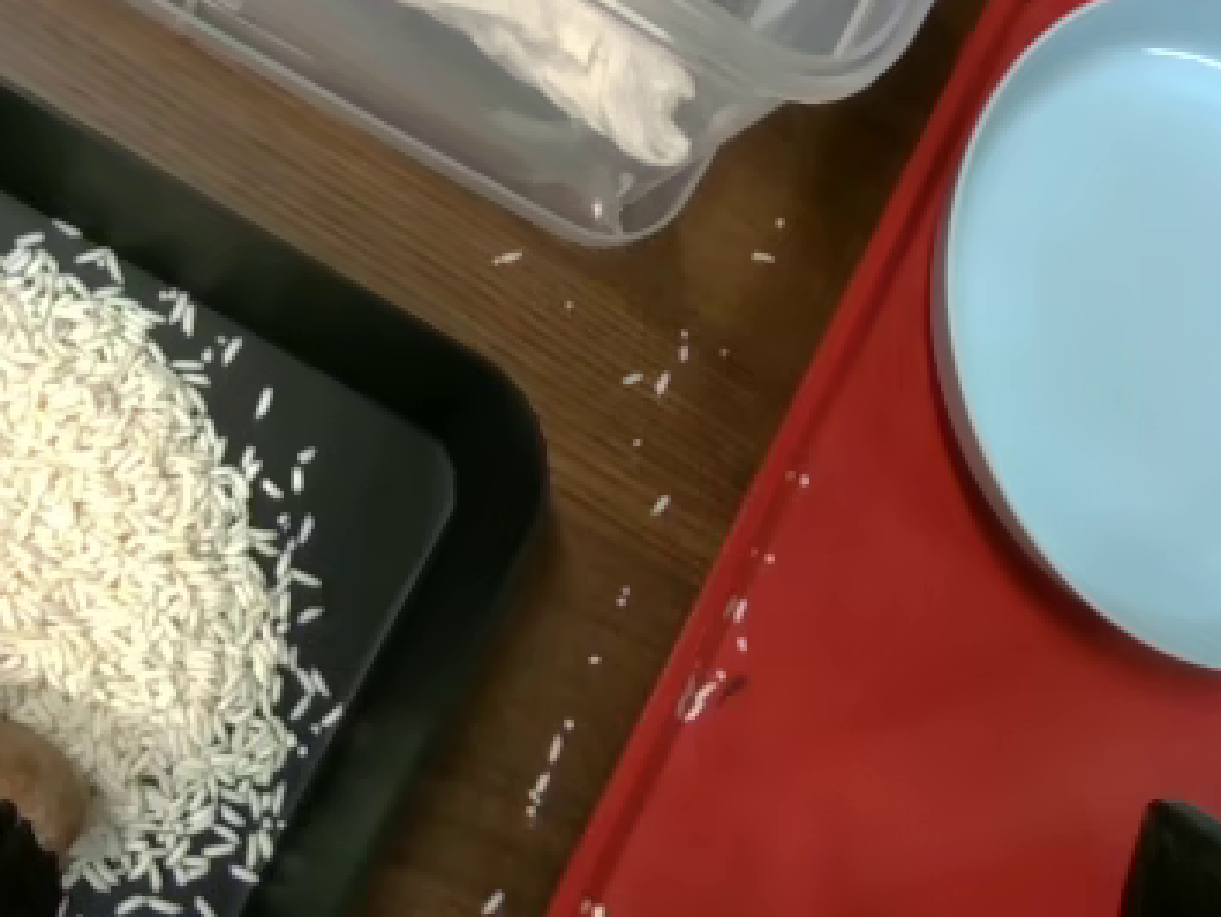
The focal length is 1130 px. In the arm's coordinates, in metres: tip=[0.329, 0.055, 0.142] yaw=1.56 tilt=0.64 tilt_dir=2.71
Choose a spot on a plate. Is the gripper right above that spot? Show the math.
Plate: pixel (1215, 327)
Spot straight below the gripper: (380, 705)
Gap right in the picture ≈ 0.230 m
Gap up in the picture ≈ 0.099 m
Picture right, in the arm's axes = (cos(yaw), sin(yaw)) = (cos(1.56), sin(1.56)) = (0.011, 1.000)
Picture up, in the arm's axes = (-sin(yaw), cos(yaw)) = (-1.000, 0.011)
Move = gap right · picture right + gap up · picture up = 0.230 · (0.011, 1.000) + 0.099 · (-1.000, 0.011) = (-0.096, 0.231) m
Goal = tip + move = (0.329, 0.055) + (-0.096, 0.231) = (0.233, 0.286) m
Distance to move = √((-0.096)² + 0.231²) = 0.250 m
Lined up (within 0.02 m)? 0.250 ≥ 0.02, so no
